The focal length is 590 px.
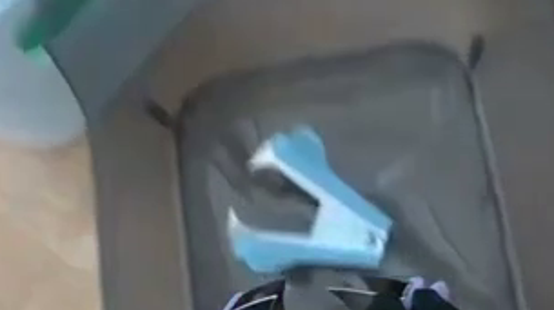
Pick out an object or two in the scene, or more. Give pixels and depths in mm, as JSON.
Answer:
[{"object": "blue stapler remover", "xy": [347, 227], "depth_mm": 204}]

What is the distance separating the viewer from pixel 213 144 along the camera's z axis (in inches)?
9.58

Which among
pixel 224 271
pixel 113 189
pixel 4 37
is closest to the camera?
pixel 4 37

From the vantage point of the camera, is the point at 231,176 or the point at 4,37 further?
the point at 231,176

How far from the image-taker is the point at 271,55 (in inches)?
9.37

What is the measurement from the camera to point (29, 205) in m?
0.256

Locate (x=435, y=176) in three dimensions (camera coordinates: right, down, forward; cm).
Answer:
(6.1, 0.8, 22.1)

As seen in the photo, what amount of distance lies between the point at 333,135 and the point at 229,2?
0.063m

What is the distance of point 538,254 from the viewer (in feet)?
0.665

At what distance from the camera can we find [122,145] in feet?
0.830

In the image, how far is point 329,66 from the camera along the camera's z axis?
0.240 m

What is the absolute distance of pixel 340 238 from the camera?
0.203 metres

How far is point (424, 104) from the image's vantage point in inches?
9.03

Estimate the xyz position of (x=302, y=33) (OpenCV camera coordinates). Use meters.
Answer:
(0.010, -0.046, 0.229)

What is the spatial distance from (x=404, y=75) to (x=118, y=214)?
0.421 feet

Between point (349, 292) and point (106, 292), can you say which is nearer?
point (349, 292)

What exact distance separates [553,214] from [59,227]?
196 millimetres

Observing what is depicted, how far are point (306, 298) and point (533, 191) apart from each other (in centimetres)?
9.4
